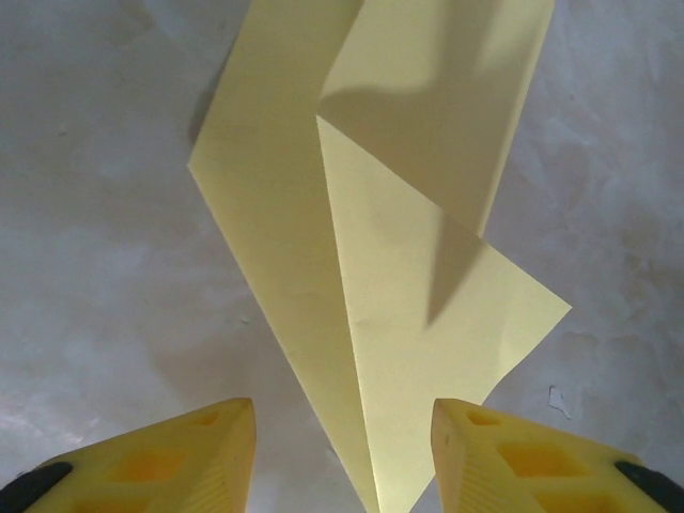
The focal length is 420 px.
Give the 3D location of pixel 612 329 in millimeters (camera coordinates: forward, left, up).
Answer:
(172, -112, -28)

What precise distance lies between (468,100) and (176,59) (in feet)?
0.312

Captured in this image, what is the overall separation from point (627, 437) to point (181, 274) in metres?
0.190

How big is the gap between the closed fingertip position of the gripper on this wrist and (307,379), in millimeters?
38

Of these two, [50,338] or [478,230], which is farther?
[478,230]

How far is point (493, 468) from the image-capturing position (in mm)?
62

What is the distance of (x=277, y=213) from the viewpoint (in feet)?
0.410

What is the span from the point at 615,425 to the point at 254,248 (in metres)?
0.165

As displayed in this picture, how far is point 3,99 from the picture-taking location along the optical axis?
0.103 metres

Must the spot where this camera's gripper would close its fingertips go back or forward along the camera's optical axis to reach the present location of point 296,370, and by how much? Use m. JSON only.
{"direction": "forward", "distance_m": 0.035}

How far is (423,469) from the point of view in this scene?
0.136 metres

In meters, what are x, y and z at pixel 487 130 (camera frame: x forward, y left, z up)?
(0.149, -0.052, 0.046)

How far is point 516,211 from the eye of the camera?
0.155 metres

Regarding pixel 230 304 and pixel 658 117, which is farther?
pixel 658 117

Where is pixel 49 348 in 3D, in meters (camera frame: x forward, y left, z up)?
(0.107, 0.075, -0.023)

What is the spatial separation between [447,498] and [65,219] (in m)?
0.112

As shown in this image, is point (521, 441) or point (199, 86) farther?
point (199, 86)

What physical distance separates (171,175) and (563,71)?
5.88 inches

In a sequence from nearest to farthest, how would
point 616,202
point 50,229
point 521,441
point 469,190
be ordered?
point 521,441
point 50,229
point 469,190
point 616,202

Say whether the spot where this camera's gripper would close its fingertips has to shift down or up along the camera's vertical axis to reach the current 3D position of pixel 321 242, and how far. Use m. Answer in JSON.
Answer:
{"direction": "up", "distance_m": 0.041}

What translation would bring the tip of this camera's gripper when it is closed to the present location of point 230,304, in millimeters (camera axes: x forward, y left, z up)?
(28, 33, 23)

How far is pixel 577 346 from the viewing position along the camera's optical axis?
0.545 ft

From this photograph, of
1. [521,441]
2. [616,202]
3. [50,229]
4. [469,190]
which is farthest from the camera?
[616,202]

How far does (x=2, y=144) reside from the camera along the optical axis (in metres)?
0.103

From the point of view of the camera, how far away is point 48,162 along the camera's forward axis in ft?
0.348

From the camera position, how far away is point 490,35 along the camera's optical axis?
14.8 centimetres
